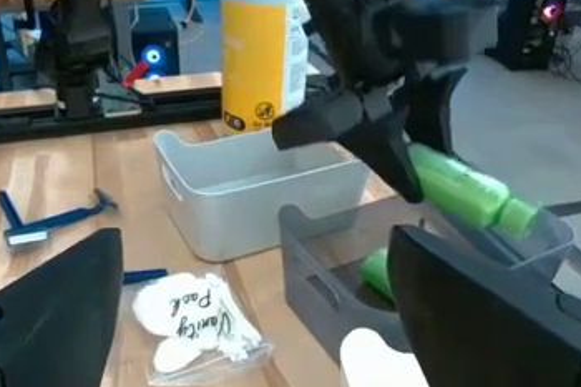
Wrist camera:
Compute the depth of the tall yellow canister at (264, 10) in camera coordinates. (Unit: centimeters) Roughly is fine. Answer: 60 centimeters
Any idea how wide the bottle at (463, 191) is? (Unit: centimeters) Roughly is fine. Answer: 3 centimeters
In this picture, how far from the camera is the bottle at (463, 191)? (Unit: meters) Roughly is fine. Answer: 0.36 meters
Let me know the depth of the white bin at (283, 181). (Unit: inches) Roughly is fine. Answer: 19 inches
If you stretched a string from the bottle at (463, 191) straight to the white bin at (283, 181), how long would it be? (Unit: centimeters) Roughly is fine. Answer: 16 centimeters
